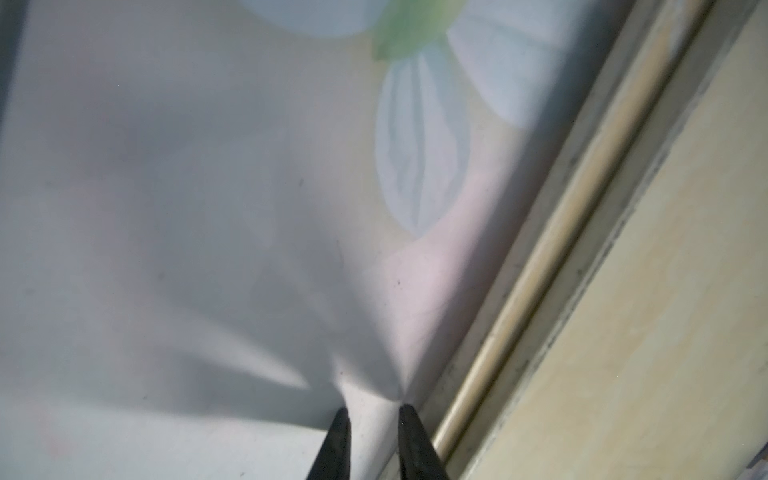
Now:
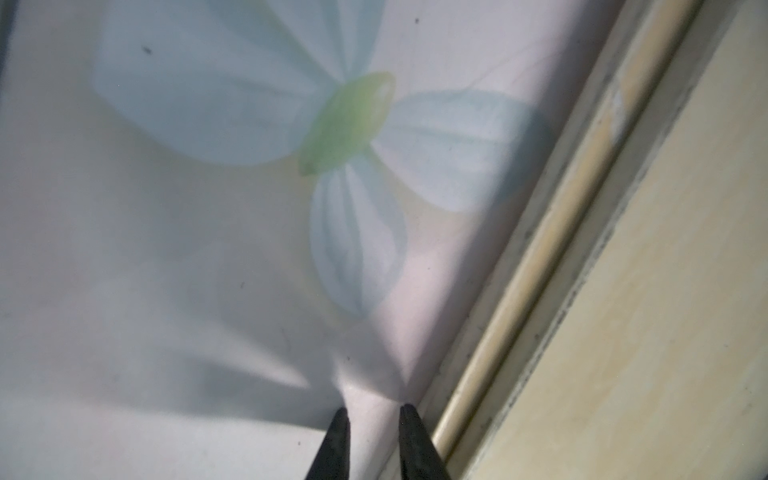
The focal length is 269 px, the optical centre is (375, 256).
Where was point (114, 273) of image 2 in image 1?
[165, 149]
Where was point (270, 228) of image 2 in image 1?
[335, 119]
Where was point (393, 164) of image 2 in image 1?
[465, 61]
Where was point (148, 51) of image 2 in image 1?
out of view
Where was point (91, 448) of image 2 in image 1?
[124, 362]
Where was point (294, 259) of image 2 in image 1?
[356, 160]
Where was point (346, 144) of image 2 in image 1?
[421, 29]
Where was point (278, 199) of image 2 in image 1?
[347, 84]
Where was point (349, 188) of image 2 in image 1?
[420, 83]
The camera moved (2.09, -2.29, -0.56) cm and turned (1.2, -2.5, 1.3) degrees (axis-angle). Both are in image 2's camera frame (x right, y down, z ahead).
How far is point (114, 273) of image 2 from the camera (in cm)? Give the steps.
In image 1: (165, 149)
Lens distortion: small
With the camera's turn undone = (165, 149) rotated by (-1.2, 2.5, -1.3) degrees = (183, 163)
Parallax in y = 163 − 273 = -110 px
Pixels from centre = 163 − 256 = -93 px
Depth = (focal length × move down − pixels from centre × move ahead) ÷ parallax = (269 × (-2.29) − (-93) × (-0.56)) ÷ (-110) = (-616.01 − 52.08) ÷ (-110) = -668.09 ÷ (-110) = 6.1 cm
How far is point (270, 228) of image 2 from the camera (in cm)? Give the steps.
In image 1: (335, 119)
Lens distortion: small, but non-square pixels can throw off triangulation
Depth by eye ≈ 7.2 cm
